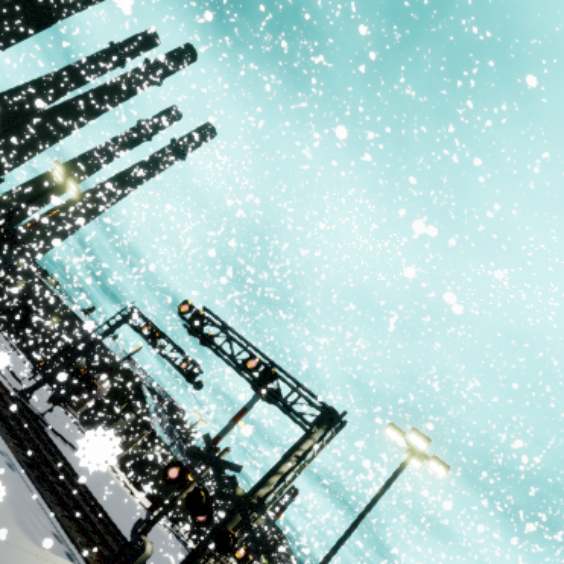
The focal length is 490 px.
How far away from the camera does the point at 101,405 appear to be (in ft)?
184

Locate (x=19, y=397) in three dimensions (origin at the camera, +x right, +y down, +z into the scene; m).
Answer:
(-15.47, 6.89, 28.59)

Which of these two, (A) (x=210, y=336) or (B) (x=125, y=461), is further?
(B) (x=125, y=461)

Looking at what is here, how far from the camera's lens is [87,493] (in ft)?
80.2

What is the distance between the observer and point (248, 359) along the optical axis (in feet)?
60.0

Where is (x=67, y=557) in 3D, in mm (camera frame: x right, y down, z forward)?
(-6371, 8214, 14169)

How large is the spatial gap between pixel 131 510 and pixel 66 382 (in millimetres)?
26960

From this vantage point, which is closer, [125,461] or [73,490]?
[73,490]

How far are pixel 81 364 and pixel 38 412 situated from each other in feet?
102

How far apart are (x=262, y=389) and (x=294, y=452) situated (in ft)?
8.17

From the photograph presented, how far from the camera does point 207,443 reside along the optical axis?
614 inches

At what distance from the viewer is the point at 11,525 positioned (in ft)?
40.2

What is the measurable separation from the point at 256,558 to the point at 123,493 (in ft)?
74.6

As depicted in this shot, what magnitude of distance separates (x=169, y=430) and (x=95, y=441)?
66370mm

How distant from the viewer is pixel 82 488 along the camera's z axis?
24781 millimetres

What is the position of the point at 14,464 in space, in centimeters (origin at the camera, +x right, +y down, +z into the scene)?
(-954, 656, 1722)

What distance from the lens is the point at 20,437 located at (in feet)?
64.6

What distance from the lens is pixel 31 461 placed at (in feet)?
61.7

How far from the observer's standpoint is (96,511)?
21.7 m

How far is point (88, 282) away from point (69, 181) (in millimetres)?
19135
